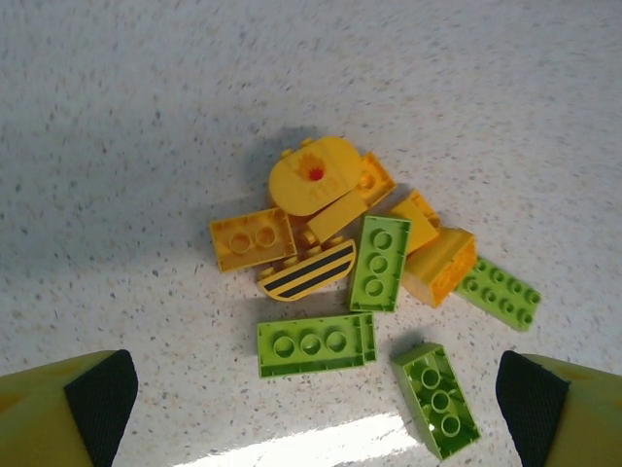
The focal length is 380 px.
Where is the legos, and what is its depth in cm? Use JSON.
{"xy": [379, 257], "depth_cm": 24.3}
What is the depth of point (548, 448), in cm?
7.4
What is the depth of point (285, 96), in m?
0.27
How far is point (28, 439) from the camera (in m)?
0.06
